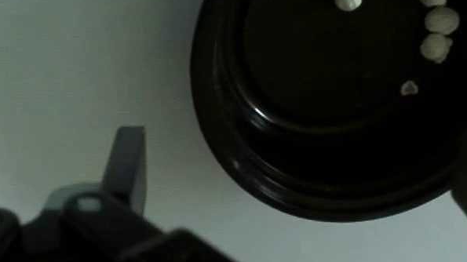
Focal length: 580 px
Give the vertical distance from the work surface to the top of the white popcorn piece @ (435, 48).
1.8 cm.
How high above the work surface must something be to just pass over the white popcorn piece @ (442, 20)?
1.7 cm.
